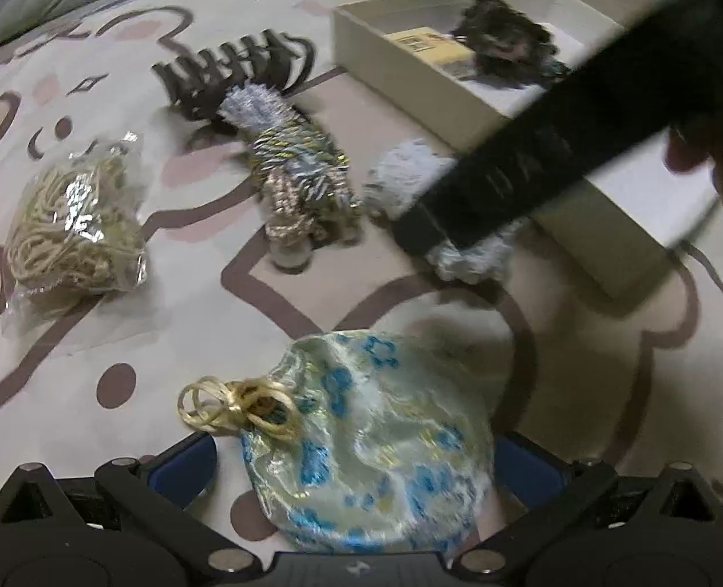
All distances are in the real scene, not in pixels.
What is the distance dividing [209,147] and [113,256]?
4.14 inches

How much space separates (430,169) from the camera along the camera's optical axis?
7.33 inches

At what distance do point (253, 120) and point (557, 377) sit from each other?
19.4 cm

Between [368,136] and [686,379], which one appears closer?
[686,379]

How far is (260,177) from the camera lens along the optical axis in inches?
7.86

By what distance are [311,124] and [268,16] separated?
0.738ft

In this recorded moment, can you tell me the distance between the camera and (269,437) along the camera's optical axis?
0.401 ft

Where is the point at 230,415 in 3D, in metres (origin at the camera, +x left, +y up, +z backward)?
(0.042, -0.038, -0.128)

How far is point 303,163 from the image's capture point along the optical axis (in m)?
0.191

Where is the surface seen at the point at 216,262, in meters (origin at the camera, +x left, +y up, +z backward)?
(0.067, 0.015, -0.191)

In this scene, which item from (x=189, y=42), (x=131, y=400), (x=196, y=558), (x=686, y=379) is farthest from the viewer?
(x=189, y=42)

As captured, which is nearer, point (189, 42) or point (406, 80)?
point (406, 80)

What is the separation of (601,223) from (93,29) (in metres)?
0.475

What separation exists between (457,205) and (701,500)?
0.309 ft

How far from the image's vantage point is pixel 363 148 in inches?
9.73

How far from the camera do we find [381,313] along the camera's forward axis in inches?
7.37

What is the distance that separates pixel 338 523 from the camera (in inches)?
4.18

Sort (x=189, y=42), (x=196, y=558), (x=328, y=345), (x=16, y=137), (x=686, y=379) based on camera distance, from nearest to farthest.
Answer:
(x=196, y=558)
(x=328, y=345)
(x=686, y=379)
(x=16, y=137)
(x=189, y=42)

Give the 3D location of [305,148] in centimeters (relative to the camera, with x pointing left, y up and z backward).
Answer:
(2.6, 7.0, -19.7)

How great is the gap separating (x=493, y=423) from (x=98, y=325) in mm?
181

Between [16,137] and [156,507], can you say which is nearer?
[156,507]

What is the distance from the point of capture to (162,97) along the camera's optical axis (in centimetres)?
25.9

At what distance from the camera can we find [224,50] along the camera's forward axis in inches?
9.14
